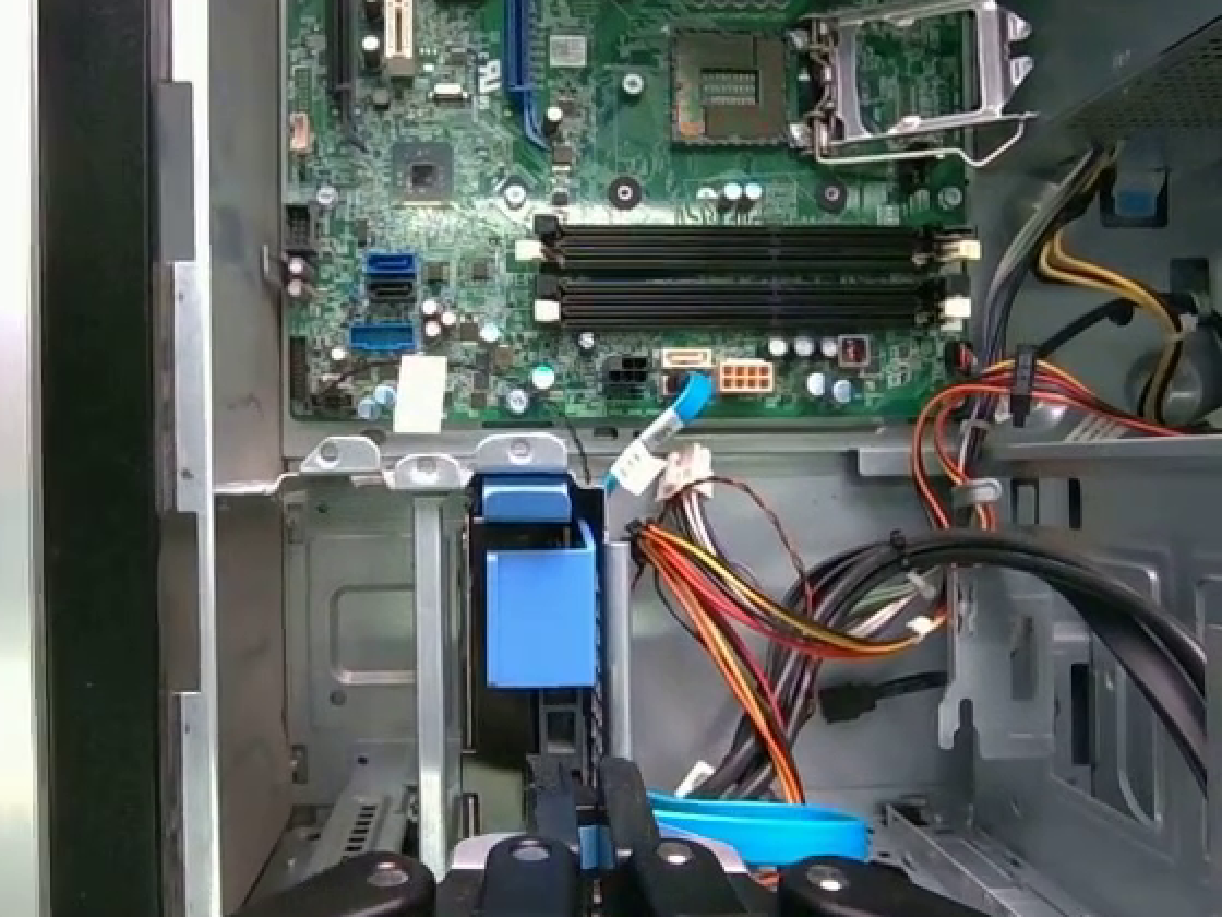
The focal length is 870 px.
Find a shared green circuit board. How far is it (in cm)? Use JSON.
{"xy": [662, 55], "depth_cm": 30.6}
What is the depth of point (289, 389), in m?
0.298
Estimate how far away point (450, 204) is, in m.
0.302
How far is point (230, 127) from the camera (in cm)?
24.8
